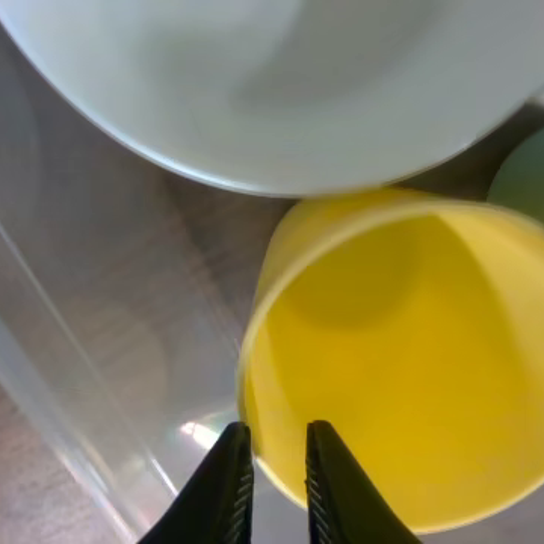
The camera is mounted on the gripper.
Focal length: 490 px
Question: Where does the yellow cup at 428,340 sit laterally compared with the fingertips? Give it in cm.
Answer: right 4.6cm

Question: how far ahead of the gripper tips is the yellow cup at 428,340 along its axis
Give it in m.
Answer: ~0.058m

